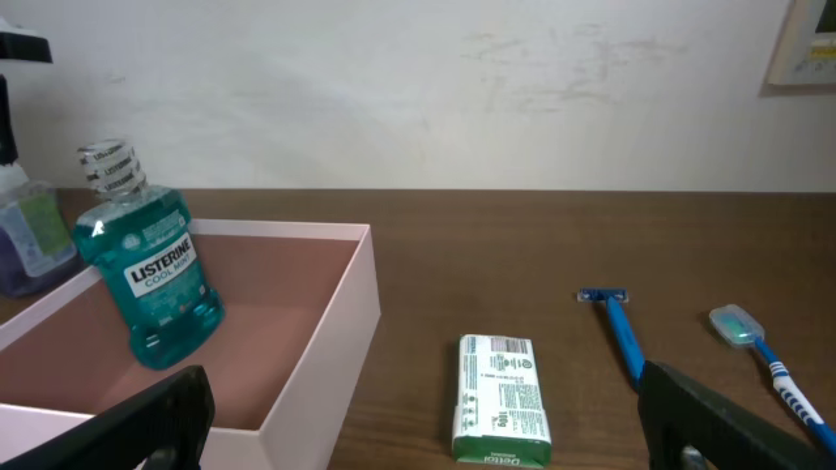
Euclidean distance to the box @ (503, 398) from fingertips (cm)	19.0
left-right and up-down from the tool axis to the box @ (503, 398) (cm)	right 5.5 / down 13.2
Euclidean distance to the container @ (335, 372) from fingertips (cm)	18.7
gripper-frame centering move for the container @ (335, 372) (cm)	left 5.1 / down 12.0
